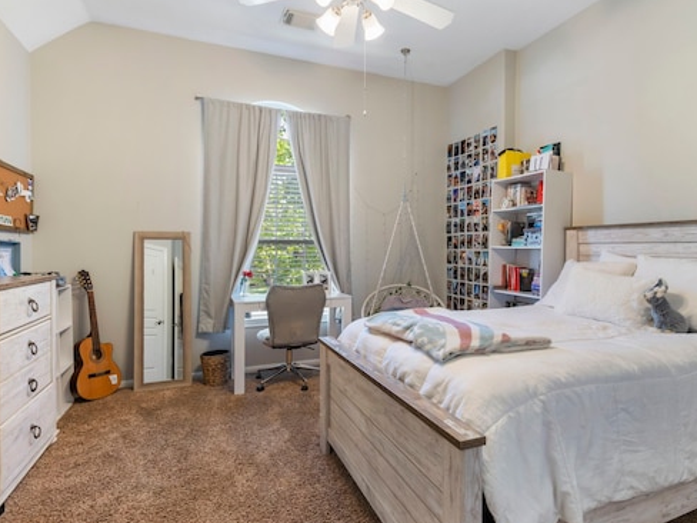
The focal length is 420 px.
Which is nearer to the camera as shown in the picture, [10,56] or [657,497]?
[657,497]

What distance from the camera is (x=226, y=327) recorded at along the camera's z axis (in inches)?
147

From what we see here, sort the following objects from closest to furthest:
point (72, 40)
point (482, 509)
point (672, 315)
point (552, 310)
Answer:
point (482, 509) < point (672, 315) < point (552, 310) < point (72, 40)

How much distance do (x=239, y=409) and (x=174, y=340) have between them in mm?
993

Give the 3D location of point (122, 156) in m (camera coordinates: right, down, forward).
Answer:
(-1.81, -0.85, 3.52)

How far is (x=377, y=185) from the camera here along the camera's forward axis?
13.8 ft

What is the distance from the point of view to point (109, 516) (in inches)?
73.5

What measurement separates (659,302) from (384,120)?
3046mm

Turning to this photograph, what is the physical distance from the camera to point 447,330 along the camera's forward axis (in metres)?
1.56

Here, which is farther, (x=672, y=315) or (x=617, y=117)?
(x=617, y=117)

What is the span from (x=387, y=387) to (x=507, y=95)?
3.09 meters

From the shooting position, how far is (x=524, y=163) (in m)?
3.35

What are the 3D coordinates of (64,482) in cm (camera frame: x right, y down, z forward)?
(-135, 106, 214)

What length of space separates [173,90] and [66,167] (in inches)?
40.3

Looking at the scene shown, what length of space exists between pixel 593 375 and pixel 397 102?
3550mm

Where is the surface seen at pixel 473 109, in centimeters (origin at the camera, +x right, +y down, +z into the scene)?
(124, -150, 399)

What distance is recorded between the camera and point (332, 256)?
3968mm

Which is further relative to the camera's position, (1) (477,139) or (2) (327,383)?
(1) (477,139)

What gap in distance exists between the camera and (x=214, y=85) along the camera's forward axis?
371 cm

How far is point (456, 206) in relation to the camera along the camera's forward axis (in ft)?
13.9

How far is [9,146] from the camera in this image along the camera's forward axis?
292 cm

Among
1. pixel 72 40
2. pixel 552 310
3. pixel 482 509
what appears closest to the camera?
pixel 482 509

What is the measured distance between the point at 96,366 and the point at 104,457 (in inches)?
44.1
